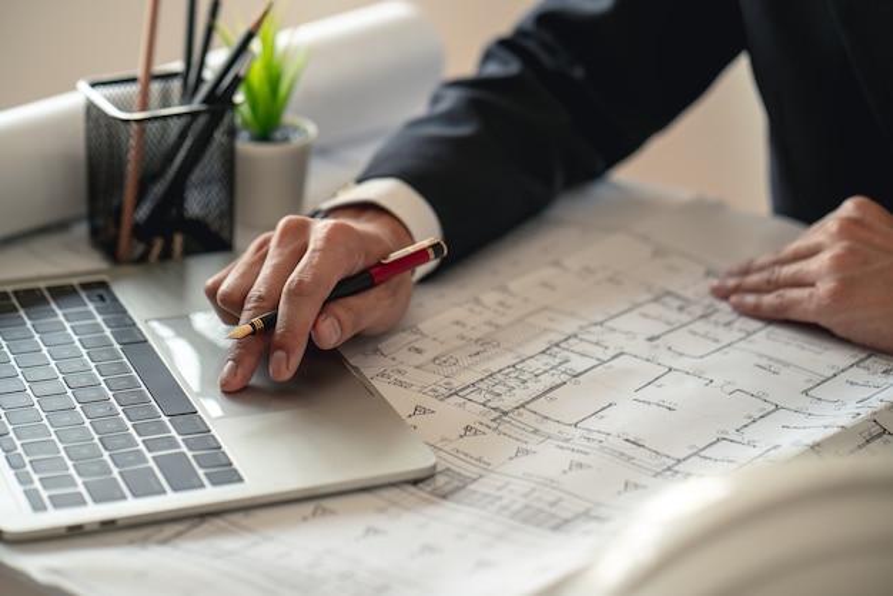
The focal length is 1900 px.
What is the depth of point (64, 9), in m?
1.458
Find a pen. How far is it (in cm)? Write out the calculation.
Location: (358, 281)
Opposite edges: (227, 338), (444, 244)
Size in the image = sqrt((444 - 227)^2 + (338 - 244)^2) = 236 px
True size: about 13.2 cm
Distance = focal length * true size / size in the image = 1900 * 13.2 / 236 = 106.3 cm
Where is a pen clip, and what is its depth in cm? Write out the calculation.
Location: (410, 250)
Opposite edges: (380, 261), (441, 240)
Size in the image = sqrt((441 - 380)^2 + (261 - 240)^2) = 65 px
True size: about 3.6 cm
Distance = focal length * true size / size in the image = 1900 * 3.6 / 65 = 105.2 cm
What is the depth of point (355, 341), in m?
1.072
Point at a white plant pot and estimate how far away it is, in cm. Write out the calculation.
Location: (271, 177)
Opposite edges: (246, 225), (303, 119)
Size in the image = sqrt((303 - 246)^2 + (225 - 119)^2) = 120 px
True size: about 7.8 cm
Distance = focal length * true size / size in the image = 1900 * 7.8 / 120 = 123.5 cm
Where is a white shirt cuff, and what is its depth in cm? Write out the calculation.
Location: (397, 206)
Opposite edges: (350, 184), (440, 235)
Size in the image = sqrt((440 - 350)^2 + (235 - 184)^2) = 103 px
True size: about 6.3 cm
Distance = focal length * true size / size in the image = 1900 * 6.3 / 103 = 116.2 cm
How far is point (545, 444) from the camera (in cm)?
96.9
